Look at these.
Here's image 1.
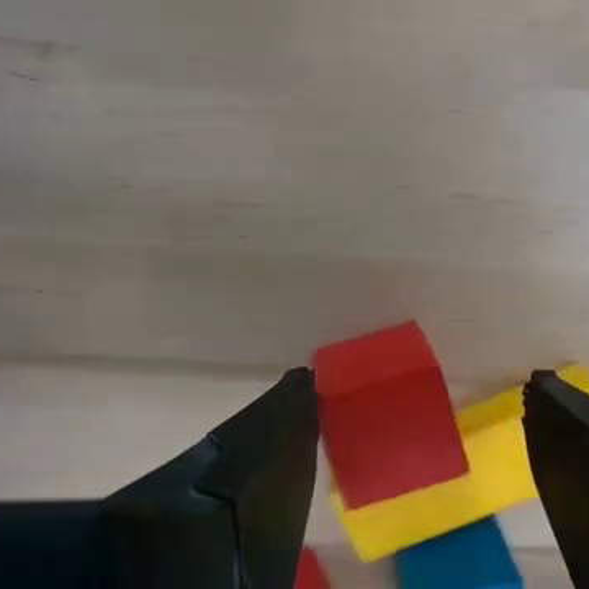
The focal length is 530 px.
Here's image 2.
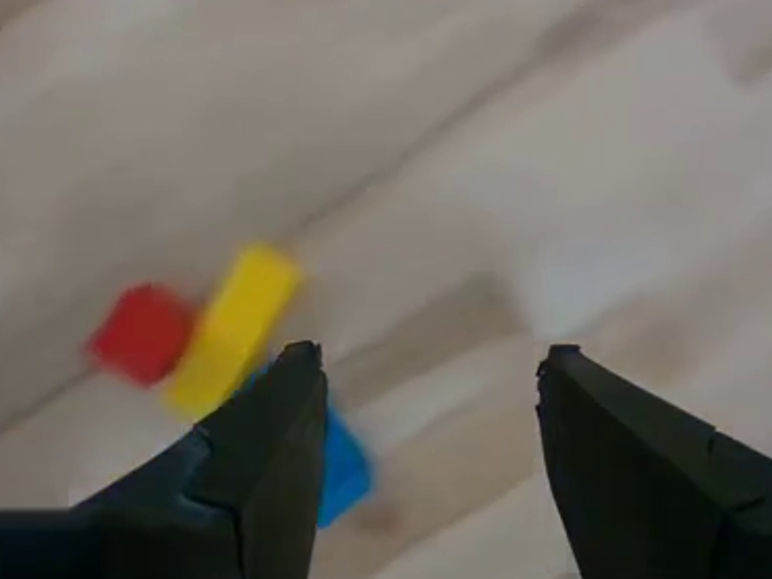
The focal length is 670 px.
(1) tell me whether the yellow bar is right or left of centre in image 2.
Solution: left
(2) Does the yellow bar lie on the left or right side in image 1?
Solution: right
